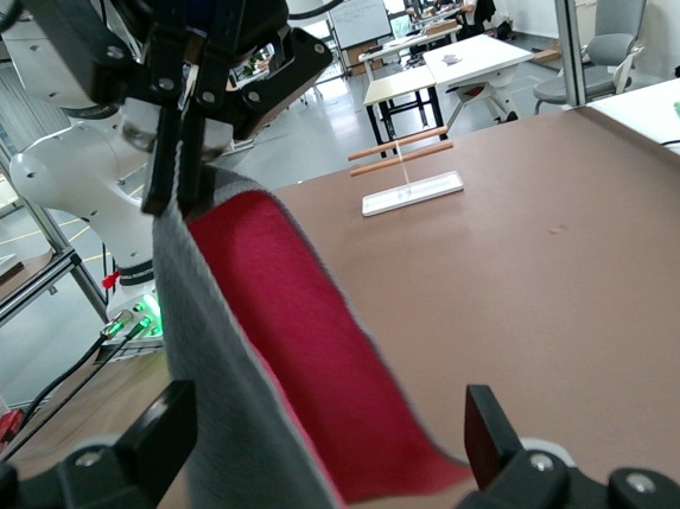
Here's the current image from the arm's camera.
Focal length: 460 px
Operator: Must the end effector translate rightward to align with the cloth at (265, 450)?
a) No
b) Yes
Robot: a
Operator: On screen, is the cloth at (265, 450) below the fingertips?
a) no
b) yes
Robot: b
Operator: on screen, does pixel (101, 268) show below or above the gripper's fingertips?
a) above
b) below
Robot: a
